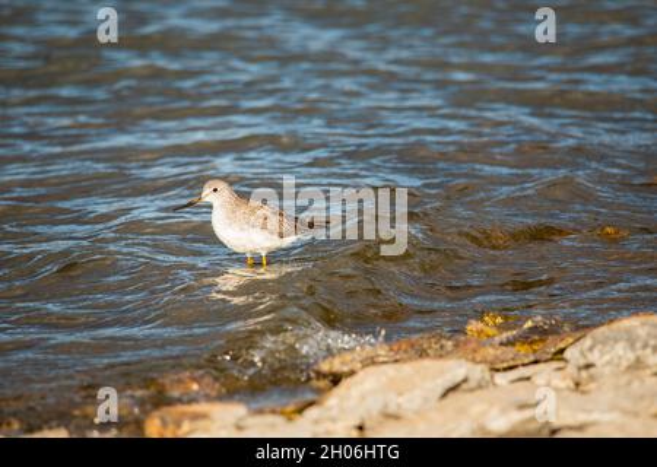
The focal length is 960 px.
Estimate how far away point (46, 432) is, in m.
6.166
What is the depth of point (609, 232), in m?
10.117
